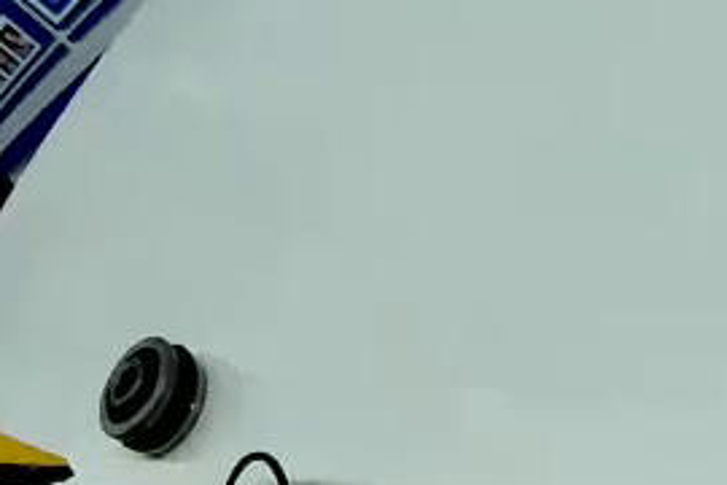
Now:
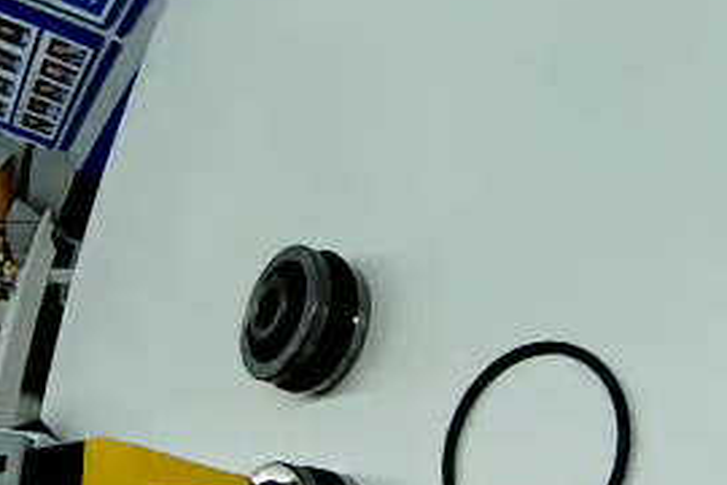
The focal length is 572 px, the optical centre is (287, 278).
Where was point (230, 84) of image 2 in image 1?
[150, 152]
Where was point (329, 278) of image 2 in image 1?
[178, 369]
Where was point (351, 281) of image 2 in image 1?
[194, 375]
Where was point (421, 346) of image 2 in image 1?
[234, 440]
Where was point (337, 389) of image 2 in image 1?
[170, 455]
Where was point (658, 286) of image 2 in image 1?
[401, 446]
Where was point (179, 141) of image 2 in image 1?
[93, 186]
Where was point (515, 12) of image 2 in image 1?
[382, 193]
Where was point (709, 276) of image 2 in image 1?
[438, 449]
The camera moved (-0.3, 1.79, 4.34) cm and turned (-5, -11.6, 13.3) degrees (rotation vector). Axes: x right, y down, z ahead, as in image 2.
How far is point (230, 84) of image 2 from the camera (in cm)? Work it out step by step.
Match in image 1: (150, 152)
Lens distortion: too large to triangulate
Depth by eye ~ 36.6 cm
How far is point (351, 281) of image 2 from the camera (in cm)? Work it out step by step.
Match in image 1: (194, 375)
Lens distortion: small
Without the rotation = (194, 375) rotated by (5, 11.6, -13.3) degrees = (329, 329)
Parallax in y = 329 - 281 = 48 px
Pixels from centre = 329 - 278 = 51 px
Depth = (focal length * move down - pixels from centre * move ahead) / parallax = (572 * 1.79 - 51 * 4.34) / 48 = (1023.88 - 221.34) / 48 = 802.54 / 48 = 16.7 cm
